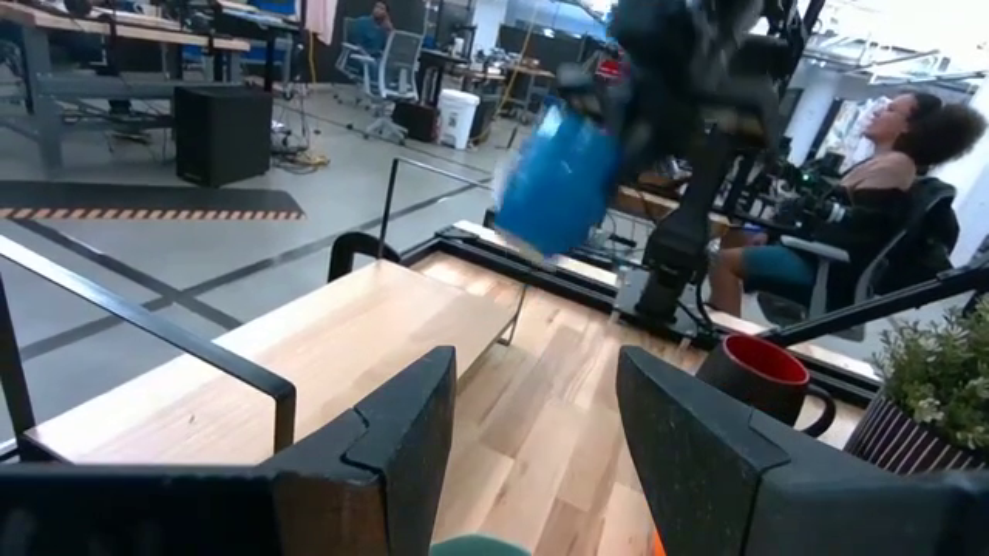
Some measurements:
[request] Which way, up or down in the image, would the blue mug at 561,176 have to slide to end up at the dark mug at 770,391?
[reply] down
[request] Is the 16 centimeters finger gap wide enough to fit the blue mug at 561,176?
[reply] yes
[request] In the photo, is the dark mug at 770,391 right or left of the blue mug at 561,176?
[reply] right
